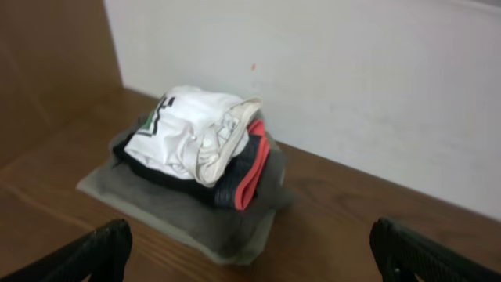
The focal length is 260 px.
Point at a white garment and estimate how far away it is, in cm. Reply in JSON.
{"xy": [189, 140], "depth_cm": 42.4}
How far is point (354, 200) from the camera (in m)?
0.53
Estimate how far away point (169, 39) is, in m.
0.55
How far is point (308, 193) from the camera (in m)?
0.53
